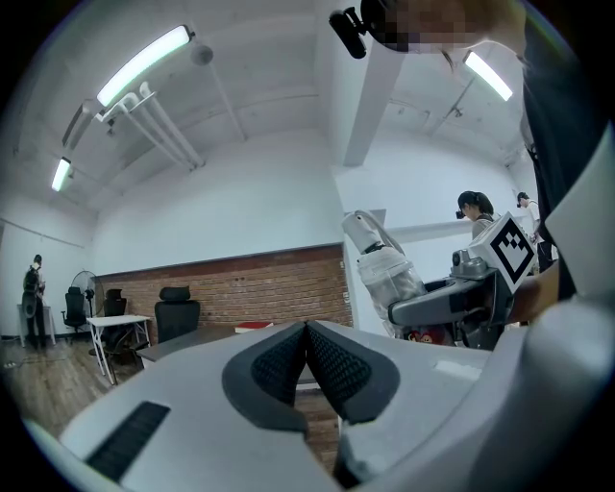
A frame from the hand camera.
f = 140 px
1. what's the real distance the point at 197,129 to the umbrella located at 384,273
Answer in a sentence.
The vector from the point at 197,129 to the umbrella located at 384,273 has a length of 264.3 centimetres.
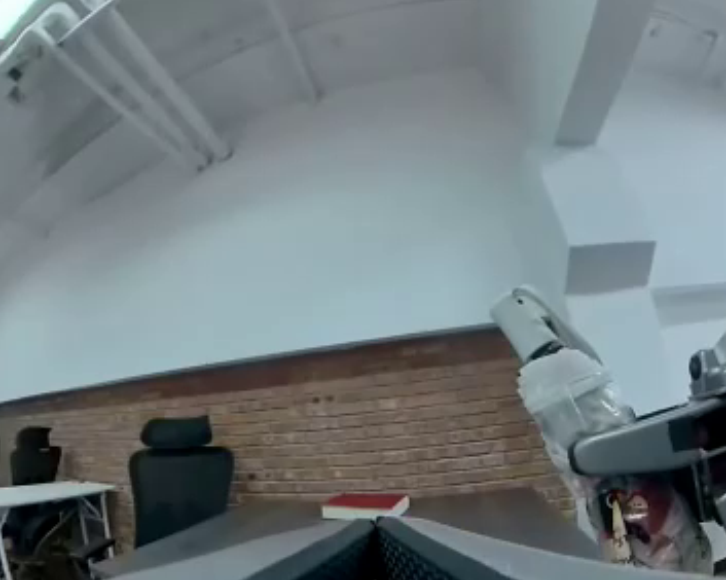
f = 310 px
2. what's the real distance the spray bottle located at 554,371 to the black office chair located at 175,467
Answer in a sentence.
The vector from the spray bottle located at 554,371 to the black office chair located at 175,467 has a length of 164.5 centimetres.
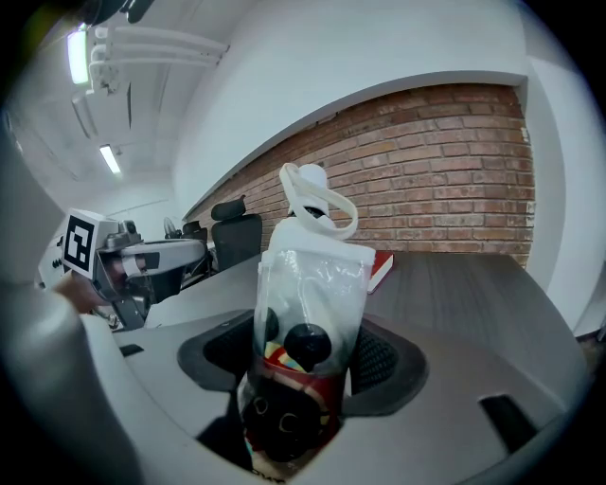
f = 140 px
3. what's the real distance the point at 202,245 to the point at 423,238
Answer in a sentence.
The vector from the point at 202,245 to the point at 423,238 has a length of 80.2 centimetres.
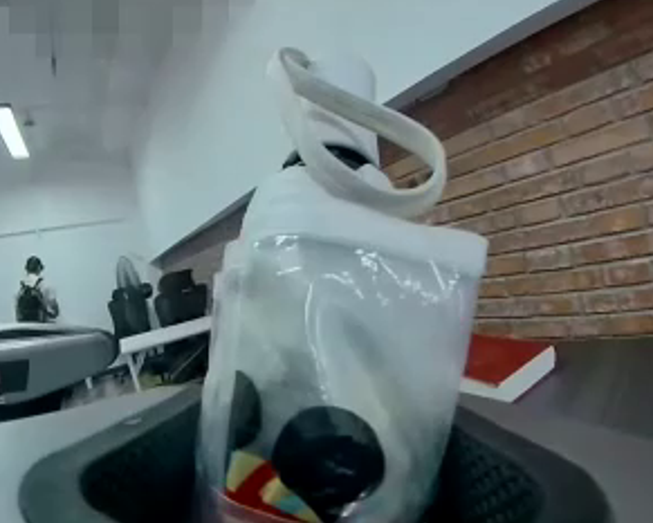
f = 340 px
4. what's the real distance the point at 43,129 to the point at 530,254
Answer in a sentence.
The vector from the point at 43,129 to the point at 530,254 has a length of 506.8 centimetres.
